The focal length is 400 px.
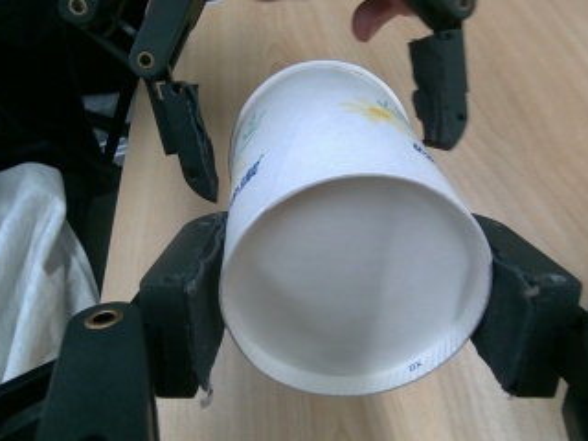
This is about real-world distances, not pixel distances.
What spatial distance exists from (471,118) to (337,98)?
7.74 inches

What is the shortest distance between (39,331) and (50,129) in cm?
23.3

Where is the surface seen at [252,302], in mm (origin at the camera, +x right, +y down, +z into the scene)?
(-8, 16, 77)

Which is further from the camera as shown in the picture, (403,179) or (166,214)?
(166,214)

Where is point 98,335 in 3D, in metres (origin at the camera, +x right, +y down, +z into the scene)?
(-0.031, 0.018, 0.064)

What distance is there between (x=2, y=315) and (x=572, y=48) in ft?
1.260

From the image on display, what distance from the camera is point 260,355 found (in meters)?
0.080

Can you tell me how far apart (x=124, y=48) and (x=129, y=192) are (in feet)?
0.553

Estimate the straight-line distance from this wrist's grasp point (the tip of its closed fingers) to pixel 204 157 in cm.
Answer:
5.7

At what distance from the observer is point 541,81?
258 millimetres

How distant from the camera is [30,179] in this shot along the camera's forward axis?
0.278 meters

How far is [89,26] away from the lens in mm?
128

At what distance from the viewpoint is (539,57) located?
0.888ft

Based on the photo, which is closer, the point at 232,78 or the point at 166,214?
the point at 166,214

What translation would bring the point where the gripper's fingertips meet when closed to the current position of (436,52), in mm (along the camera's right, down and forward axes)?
(37, -65, 26)

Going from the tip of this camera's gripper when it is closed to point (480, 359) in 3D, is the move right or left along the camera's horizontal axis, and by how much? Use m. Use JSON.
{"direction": "right", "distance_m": 0.070}

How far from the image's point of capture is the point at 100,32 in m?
0.131

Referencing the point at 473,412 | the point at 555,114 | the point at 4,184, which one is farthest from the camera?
the point at 4,184

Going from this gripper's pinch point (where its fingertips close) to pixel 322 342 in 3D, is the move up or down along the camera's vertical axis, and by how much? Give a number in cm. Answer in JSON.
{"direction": "down", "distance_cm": 1.8}

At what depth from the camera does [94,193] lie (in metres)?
0.375

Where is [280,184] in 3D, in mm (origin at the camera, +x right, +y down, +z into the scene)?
(-2, -6, 70)

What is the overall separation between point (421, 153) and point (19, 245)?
0.240m

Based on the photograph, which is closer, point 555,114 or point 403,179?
point 403,179

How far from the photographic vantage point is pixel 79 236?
0.330 m

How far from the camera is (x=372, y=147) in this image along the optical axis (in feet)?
0.239

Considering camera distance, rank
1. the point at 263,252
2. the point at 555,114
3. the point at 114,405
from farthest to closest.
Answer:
the point at 555,114 > the point at 263,252 > the point at 114,405

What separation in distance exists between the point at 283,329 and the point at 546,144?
0.223 m
